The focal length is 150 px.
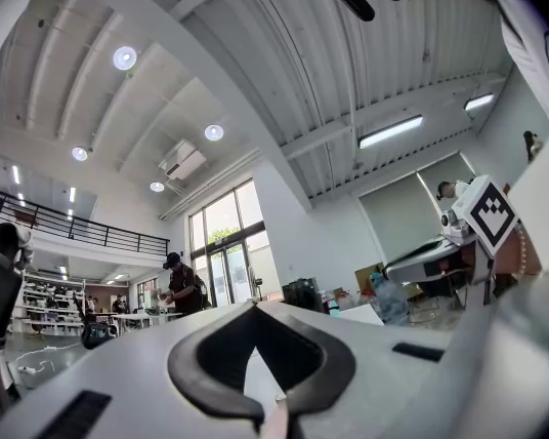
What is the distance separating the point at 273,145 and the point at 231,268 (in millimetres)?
4106

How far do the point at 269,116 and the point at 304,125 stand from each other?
51.1 centimetres

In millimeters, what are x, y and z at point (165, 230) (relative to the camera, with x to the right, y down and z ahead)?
(-4936, 455, 5994)

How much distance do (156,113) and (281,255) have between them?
227.82 inches

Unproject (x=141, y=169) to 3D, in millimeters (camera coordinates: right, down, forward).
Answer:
(-5267, -2104, 4790)

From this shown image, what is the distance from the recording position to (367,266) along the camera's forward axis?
305.7cm

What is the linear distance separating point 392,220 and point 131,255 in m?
7.912

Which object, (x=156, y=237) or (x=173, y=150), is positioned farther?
(x=156, y=237)

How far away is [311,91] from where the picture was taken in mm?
1514

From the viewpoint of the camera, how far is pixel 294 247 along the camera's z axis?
3.826 meters

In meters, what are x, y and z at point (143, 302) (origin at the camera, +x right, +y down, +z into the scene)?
(-6.195, 3.980, 5.301)

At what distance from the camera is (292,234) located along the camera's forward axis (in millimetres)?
3946

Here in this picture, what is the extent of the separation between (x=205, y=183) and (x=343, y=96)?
5003 millimetres

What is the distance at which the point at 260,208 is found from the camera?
4.560 meters

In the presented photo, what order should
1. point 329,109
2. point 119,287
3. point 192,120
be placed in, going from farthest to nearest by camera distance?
point 119,287, point 192,120, point 329,109

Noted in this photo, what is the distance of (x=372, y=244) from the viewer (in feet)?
10.334

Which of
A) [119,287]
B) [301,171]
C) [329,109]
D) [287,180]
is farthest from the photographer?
[119,287]

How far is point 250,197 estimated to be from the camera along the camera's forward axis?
17.210ft

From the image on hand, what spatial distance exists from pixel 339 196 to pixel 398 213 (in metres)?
1.469

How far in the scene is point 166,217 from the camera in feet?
19.903

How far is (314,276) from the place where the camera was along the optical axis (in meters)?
3.437

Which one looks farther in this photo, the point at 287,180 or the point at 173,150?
the point at 173,150
